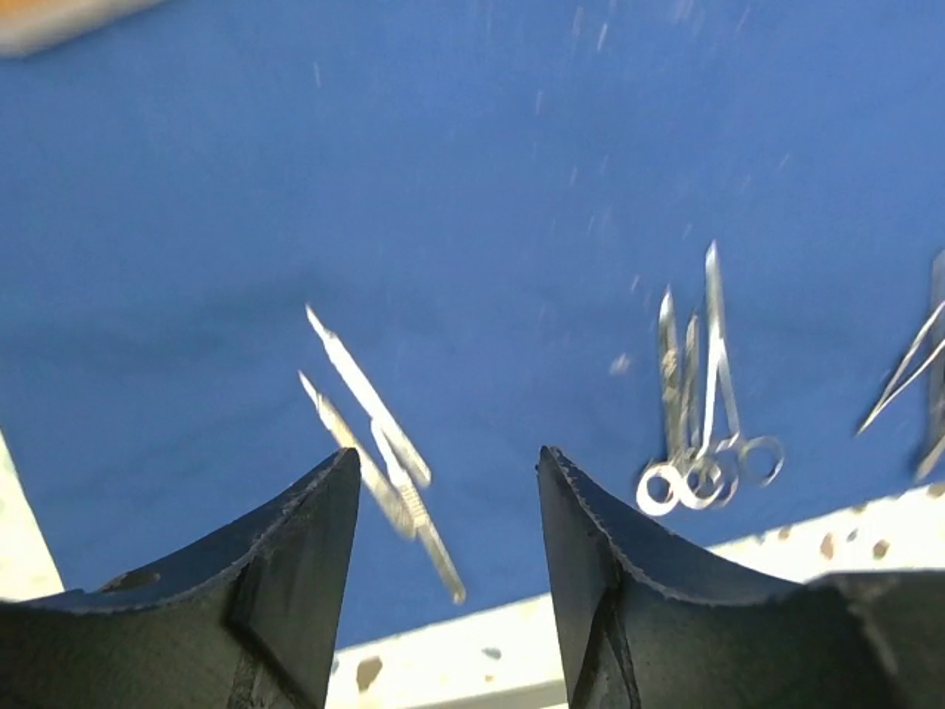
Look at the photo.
Operator: lateral offset of the crossed tweezers at (394,491) from the gripper fingers, in m? Round it.
Robot: 0.04 metres left
Operator: Along the gripper's pointing direction, would the crossed tweezers at (394,491) lie beyond a 0.06 metres advance?
Robot: yes
